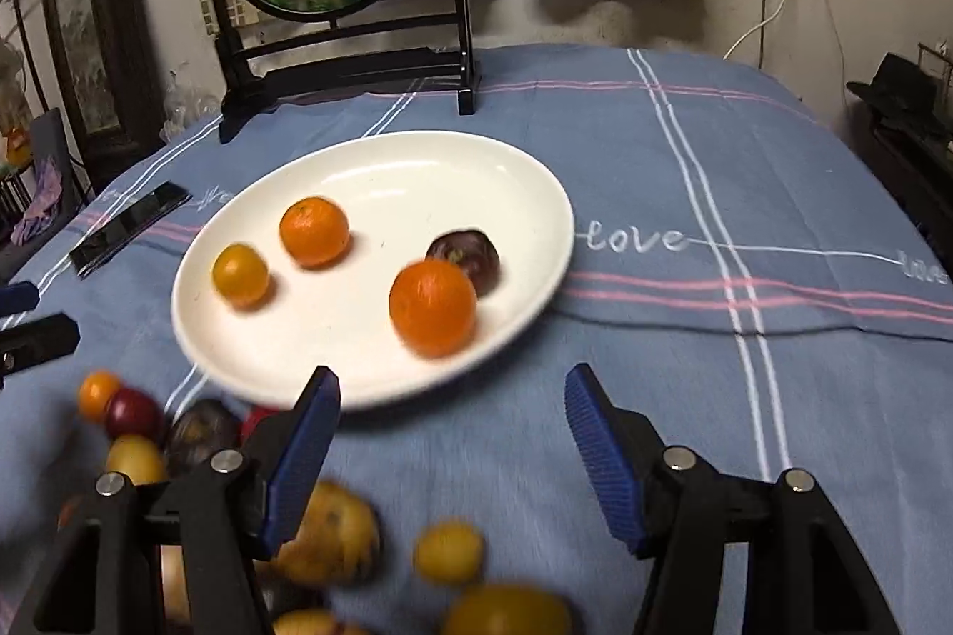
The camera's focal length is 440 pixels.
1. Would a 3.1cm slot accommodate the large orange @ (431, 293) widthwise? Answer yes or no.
no
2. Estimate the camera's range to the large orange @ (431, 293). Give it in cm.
approximately 19.6cm
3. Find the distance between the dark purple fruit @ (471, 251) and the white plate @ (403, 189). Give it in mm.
approximately 120mm
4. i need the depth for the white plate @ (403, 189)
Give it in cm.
approximately 33.5cm
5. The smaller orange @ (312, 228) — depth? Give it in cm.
approximately 26.1cm
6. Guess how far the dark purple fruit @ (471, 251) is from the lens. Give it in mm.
approximately 238mm
